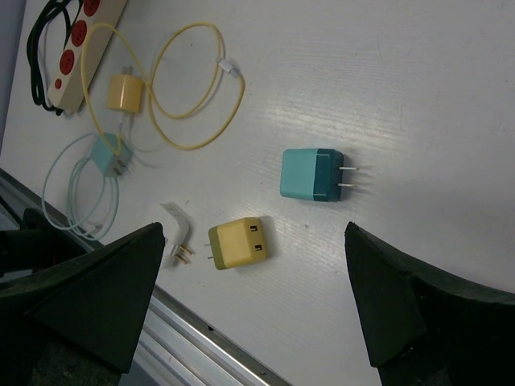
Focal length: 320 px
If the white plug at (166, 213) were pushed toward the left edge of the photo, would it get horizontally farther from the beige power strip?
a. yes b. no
b. no
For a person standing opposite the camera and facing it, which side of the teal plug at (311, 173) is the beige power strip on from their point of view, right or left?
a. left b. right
b. right
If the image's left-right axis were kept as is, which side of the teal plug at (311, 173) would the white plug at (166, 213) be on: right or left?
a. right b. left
b. left
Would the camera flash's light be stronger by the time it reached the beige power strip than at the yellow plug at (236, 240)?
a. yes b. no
b. no
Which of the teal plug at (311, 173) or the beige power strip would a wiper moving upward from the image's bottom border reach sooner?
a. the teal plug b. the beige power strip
a. the teal plug
